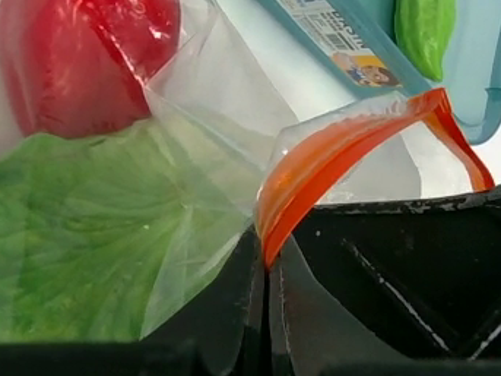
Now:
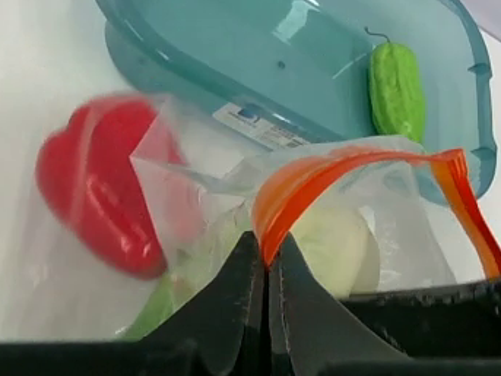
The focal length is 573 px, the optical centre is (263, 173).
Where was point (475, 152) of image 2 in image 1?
[487, 92]
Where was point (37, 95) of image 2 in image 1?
out of view
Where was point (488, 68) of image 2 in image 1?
out of view
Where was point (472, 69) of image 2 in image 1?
out of view
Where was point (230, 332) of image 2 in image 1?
on the gripper
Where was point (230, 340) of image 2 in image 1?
on the gripper
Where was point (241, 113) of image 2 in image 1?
out of view
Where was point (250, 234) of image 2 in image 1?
on the gripper
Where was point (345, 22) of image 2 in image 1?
out of view
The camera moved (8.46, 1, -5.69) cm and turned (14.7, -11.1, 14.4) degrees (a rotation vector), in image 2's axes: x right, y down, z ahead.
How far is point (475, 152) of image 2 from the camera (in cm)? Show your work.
Match in image 1: (487, 92)
Lens distortion: small
Corrected for the turn = (487, 92) rotated by (-14.7, 11.1, -14.4) degrees = (610, 166)
Disparity in x = 610 − 475 = 135 px
Pixels from centre = 610 − 263 = 347 px
Depth = (focal length × move right − pixels from centre × move ahead) / disparity = (573 × 8.46 − 347 × (-5.69)) / 135 = (4847.58 − (-1974.43)) / 135 = 6822.01 / 135 = 50.5 cm
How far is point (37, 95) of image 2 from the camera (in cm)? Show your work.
Match in image 1: out of view, so can't triangulate
Depth by eye ≈ 38.6 cm
